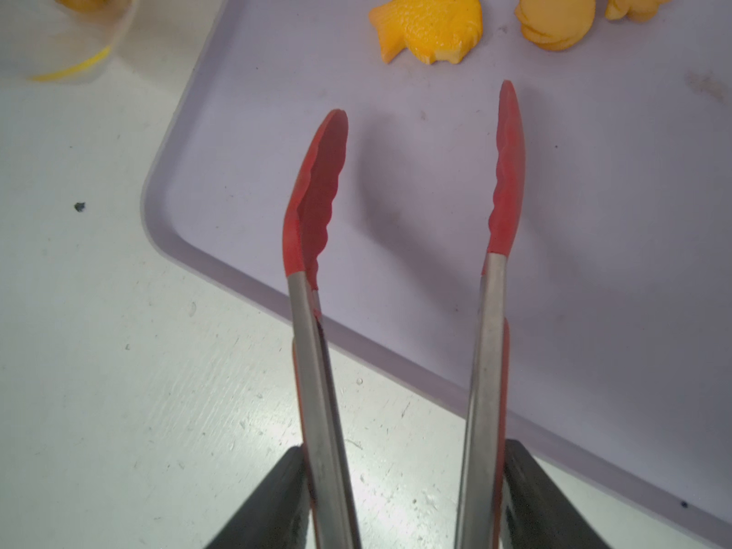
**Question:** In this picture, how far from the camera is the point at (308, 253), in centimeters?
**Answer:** I'd say 11.5 centimeters.

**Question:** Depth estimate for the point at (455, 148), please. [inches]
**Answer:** 6.6 inches.

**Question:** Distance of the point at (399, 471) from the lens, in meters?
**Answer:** I'd say 0.161 meters.

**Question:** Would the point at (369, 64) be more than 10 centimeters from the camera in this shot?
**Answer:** Yep

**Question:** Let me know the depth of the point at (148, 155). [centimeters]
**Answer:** Around 20.3 centimeters.

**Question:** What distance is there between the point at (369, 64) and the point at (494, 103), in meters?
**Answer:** My estimate is 0.074 meters.

